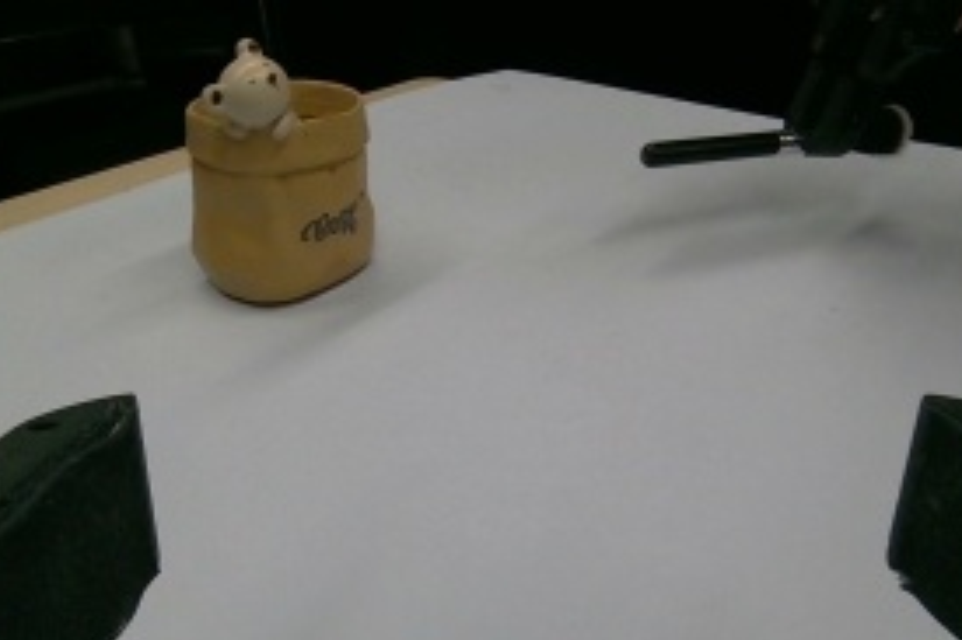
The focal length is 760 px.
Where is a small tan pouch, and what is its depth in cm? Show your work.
Position in the image: (278, 194)
Endpoints: (274, 59), (285, 300)
Span in the image = sqrt((285 - 274)**2 + (300 - 59)**2) = 241 px
Real span ~ 9.7 cm
Distance from the camera = focal length * real span / span in the image = 760 * 9.7 / 241 = 30.6 cm
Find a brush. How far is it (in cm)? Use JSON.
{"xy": [718, 148], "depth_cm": 37.2}
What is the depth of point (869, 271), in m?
0.375
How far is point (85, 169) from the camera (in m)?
1.096
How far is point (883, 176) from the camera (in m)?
0.488
